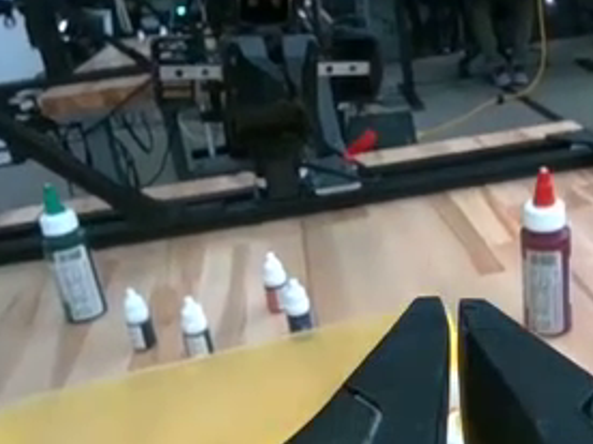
What's the camera's distance to point (355,211), in cm? Round it.
Answer: 76 centimeters
From this vantage point, how far off is point (306,95), in cm? Round it.
Answer: 56 centimeters
Which is further off, point (323,151) or point (323,78)?
Answer: Point (323,151)
Is point (138,54) further away from the camera than point (334,299)? Write 1 for yes and 0 for no.
Answer: 1
